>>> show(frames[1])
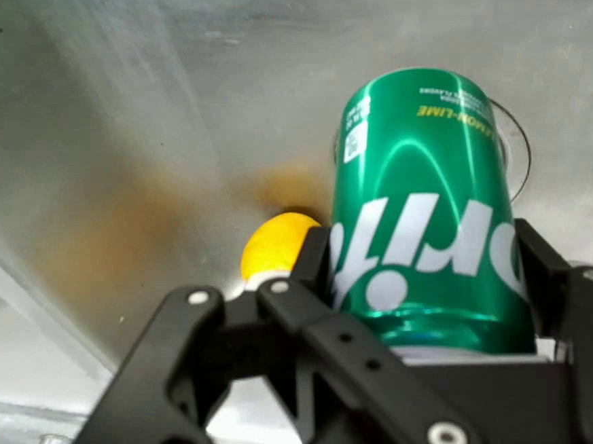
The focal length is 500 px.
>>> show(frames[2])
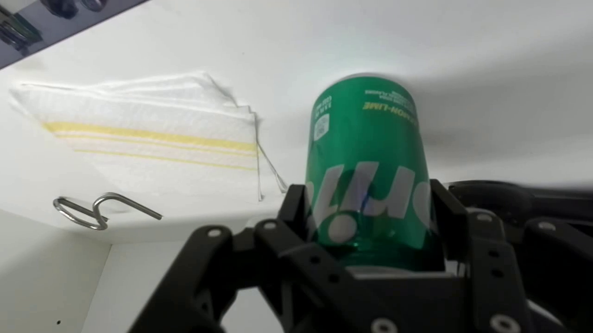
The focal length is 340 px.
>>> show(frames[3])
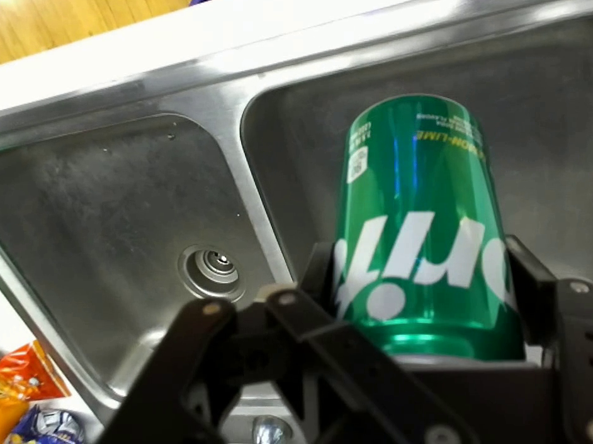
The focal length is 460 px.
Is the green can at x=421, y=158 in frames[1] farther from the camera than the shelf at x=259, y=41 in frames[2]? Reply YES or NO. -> NO.
